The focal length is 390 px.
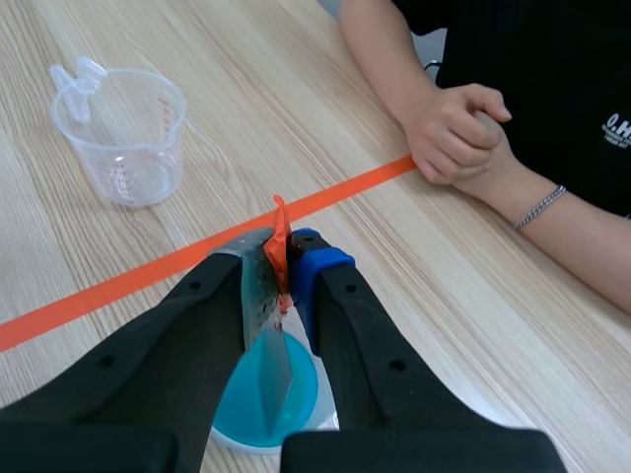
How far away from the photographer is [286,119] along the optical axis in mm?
455

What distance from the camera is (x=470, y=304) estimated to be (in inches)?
14.52

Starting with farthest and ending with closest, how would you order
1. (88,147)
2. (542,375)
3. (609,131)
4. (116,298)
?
(609,131)
(542,375)
(116,298)
(88,147)

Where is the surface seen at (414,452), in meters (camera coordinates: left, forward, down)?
(-0.010, 0.043, 0.025)

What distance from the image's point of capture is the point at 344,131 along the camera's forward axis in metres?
0.467

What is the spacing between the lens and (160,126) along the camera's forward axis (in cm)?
35.2

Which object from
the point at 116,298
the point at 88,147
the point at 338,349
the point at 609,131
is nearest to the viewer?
the point at 338,349

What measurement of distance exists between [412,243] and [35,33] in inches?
19.29

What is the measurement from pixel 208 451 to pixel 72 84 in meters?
0.294

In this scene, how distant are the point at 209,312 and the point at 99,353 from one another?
0.079 feet

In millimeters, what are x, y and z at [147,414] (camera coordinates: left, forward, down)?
(30, 65, 31)

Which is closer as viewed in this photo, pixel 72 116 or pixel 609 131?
pixel 72 116

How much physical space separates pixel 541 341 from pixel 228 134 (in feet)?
1.247

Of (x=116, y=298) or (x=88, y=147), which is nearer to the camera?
(x=88, y=147)

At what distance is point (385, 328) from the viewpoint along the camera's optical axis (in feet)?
0.247

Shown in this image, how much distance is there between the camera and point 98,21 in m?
0.478

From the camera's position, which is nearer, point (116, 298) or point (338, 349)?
point (338, 349)

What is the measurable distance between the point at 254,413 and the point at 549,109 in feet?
1.539

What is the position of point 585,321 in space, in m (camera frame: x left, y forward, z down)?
(-0.269, 0.388, 0.089)

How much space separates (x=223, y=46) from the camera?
1.664 feet

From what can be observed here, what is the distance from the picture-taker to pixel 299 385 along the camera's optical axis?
0.264 m

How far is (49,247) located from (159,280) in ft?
0.298

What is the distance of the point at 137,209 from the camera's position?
344 mm
